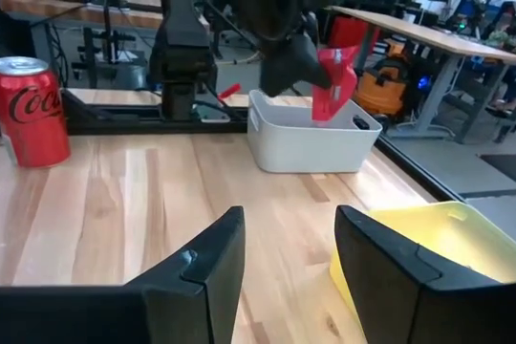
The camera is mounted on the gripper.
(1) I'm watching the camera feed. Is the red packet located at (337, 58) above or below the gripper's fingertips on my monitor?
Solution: In the picture, the red packet located at (337, 58) is above the gripper's fingertips.
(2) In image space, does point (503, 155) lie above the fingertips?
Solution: Yes.
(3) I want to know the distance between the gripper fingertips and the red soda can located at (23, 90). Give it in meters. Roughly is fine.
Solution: approx 0.37 meters
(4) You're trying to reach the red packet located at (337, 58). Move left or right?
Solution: Easy: right.
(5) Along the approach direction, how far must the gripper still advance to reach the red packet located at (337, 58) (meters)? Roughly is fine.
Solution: 0.31 meters along the approach axis.
